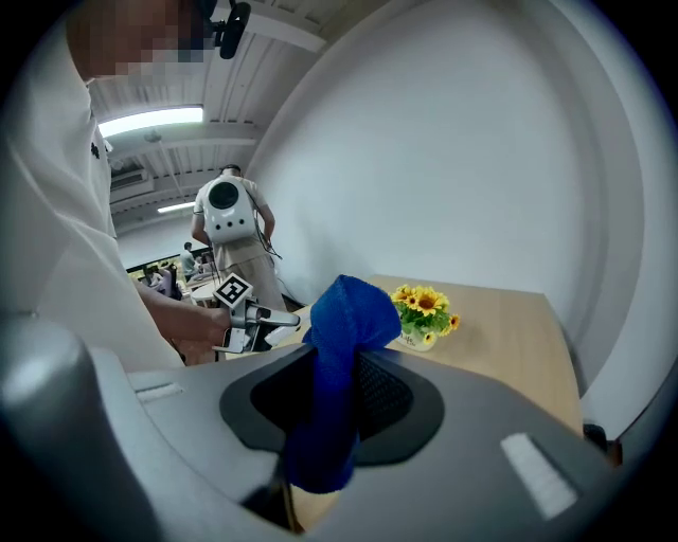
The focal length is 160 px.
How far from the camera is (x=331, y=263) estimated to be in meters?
1.380

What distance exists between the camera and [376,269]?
1058 mm

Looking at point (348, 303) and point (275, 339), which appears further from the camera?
point (275, 339)

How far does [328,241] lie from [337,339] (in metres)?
1.272

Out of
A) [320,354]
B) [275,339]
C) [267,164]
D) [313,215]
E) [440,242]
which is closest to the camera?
[320,354]

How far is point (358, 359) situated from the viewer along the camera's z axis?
93 millimetres

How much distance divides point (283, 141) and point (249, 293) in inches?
75.86

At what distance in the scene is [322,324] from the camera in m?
0.098

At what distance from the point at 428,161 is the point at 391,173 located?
21.7 centimetres

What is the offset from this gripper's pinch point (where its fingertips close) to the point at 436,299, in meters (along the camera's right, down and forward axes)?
(0.257, 0.028, 0.261)

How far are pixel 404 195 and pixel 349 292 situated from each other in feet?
2.879

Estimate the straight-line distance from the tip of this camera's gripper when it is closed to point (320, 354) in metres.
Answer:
0.014

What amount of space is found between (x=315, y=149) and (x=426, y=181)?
99.7 cm

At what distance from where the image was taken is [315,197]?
132.3 centimetres

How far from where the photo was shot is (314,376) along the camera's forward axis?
90 mm

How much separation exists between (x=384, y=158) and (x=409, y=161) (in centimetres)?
16.4

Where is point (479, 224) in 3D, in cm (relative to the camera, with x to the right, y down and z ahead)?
(62.7, -19.1, 56.9)

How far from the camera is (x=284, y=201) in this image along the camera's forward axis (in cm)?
170.2

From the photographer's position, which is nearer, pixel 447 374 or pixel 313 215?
pixel 447 374

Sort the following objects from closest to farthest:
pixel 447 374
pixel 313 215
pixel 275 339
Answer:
pixel 447 374 → pixel 275 339 → pixel 313 215

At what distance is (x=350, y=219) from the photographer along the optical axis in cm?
112.0

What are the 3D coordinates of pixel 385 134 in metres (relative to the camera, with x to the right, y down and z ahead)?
(0.267, -0.772, 0.756)

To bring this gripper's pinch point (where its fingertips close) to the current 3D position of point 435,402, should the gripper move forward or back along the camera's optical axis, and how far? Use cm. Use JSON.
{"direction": "back", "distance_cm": 6.5}

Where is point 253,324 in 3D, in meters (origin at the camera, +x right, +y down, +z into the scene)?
(-0.172, 0.115, 0.291)

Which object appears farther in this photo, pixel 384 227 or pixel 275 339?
pixel 384 227

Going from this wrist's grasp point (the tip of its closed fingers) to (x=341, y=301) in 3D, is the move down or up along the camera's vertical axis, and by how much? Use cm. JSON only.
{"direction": "up", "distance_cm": 3.2}

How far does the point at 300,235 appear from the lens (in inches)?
63.63
